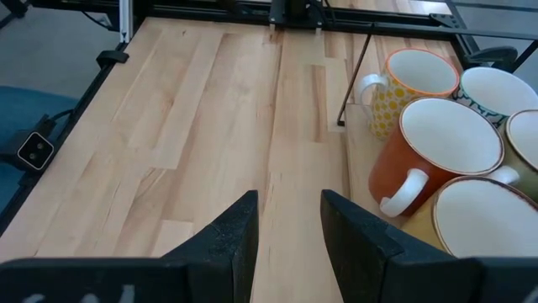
finger alignment to the yellow-patterned mug at x=419, y=75 = 18.9 cm right / 2.7 cm up
left or right the orange mug at x=443, y=146 = right
